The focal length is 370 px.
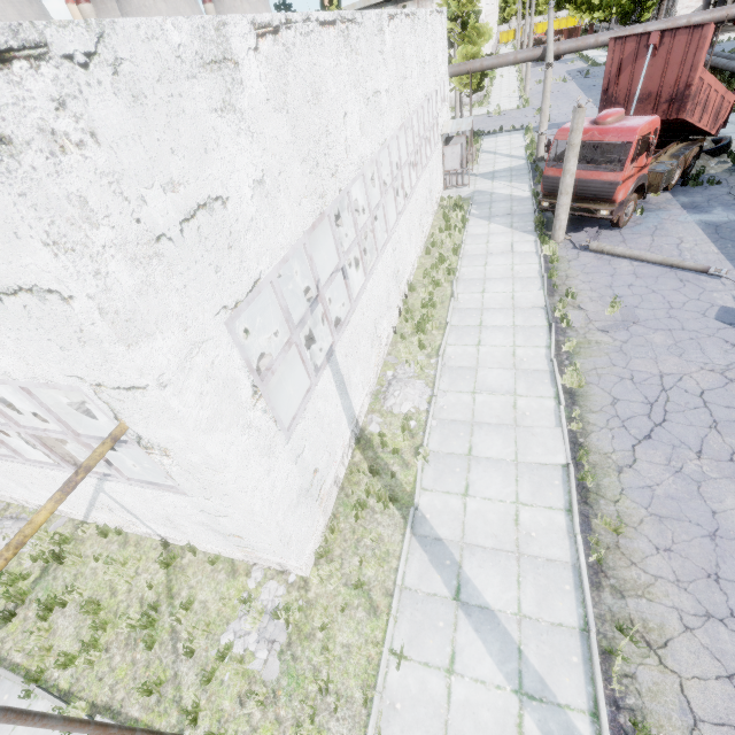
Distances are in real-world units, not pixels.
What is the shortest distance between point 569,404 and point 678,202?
13120 mm

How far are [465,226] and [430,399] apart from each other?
10.9 meters

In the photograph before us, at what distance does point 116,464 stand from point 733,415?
481 inches

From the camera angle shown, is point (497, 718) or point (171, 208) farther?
point (497, 718)

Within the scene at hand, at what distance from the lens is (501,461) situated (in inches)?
324

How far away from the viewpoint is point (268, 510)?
18.8 ft

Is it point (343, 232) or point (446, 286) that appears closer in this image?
point (446, 286)

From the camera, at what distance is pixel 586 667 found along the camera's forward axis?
215 inches

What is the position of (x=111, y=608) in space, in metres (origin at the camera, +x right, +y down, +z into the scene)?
(-5.16, 4.86, 7.42)

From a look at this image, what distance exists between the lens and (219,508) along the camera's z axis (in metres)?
5.74

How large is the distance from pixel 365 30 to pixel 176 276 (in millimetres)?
8844

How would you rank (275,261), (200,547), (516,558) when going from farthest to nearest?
(200,547) > (516,558) > (275,261)

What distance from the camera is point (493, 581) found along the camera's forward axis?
21.4 ft

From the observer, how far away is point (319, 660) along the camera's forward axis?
6.11 meters

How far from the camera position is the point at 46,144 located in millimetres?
2721

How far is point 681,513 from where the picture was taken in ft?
22.2

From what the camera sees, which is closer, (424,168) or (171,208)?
(171,208)

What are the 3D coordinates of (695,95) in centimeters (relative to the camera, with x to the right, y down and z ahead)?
(1190, -986, 1334)

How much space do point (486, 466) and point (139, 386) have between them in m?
6.96

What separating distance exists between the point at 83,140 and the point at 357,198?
74.7ft

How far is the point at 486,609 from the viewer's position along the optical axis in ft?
20.5

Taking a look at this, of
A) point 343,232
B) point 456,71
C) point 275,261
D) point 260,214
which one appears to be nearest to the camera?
point 260,214

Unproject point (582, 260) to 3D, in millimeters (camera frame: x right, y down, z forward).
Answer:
(7993, -3986, 13641)
